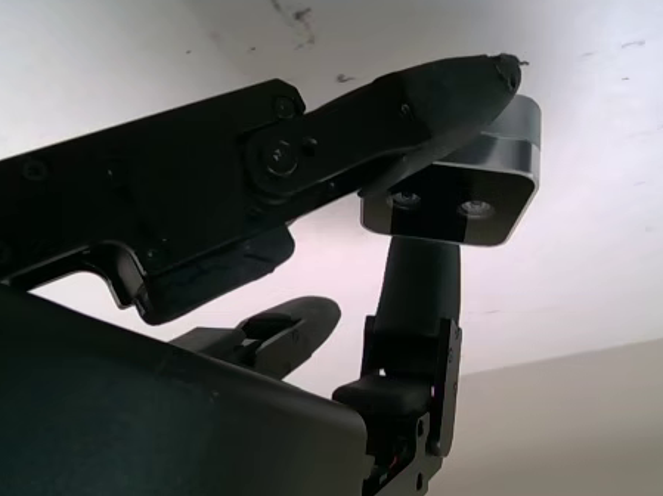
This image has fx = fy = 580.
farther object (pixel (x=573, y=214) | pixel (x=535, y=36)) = pixel (x=573, y=214)
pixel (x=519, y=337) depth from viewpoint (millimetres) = 514
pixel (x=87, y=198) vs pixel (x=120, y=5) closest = pixel (x=87, y=198)
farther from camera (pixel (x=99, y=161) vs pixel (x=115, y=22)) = pixel (x=115, y=22)
